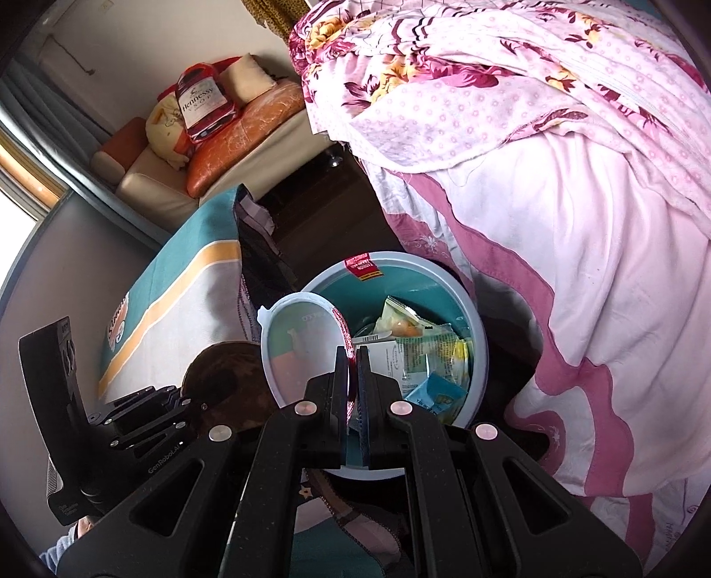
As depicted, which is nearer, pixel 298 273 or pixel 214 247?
pixel 214 247

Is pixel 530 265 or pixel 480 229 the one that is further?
pixel 480 229

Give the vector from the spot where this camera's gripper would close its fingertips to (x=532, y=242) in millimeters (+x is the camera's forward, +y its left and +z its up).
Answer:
(36, -130, 68)

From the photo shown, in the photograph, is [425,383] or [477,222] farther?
[425,383]

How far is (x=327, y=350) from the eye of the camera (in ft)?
0.438

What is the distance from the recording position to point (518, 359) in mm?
365

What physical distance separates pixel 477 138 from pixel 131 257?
1327 millimetres

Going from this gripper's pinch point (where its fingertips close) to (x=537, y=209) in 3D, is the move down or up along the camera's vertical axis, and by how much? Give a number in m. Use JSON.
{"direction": "up", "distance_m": 0.087}

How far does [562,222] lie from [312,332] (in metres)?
0.160

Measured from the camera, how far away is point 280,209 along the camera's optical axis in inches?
50.49

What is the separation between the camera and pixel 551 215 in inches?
5.24

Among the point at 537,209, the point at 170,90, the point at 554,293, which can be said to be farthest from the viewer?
the point at 170,90

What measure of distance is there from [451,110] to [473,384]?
221 millimetres

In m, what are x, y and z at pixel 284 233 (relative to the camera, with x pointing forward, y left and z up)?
(1.205, 0.303, 0.244)

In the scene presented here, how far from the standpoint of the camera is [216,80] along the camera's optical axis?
3.119 feet

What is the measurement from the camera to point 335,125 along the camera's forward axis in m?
0.476

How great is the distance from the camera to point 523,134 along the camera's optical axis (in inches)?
5.33

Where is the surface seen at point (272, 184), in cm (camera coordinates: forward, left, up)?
(108.5, 34.0, 43.9)

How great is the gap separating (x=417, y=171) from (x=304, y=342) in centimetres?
22.3

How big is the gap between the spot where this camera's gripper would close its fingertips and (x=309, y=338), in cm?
2.5

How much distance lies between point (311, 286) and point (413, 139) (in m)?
0.200

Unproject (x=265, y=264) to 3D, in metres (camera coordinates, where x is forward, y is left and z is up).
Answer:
(0.673, 0.217, 0.056)

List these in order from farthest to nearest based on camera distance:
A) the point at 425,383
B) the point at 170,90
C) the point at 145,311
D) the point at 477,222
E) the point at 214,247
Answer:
the point at 170,90 → the point at 145,311 → the point at 214,247 → the point at 425,383 → the point at 477,222

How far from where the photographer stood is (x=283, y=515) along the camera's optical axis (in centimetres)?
3.9

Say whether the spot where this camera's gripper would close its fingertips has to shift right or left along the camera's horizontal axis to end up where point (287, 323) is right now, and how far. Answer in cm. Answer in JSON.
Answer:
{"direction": "left", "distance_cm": 3.3}

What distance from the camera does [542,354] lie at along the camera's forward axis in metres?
0.180

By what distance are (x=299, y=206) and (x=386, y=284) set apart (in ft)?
3.325
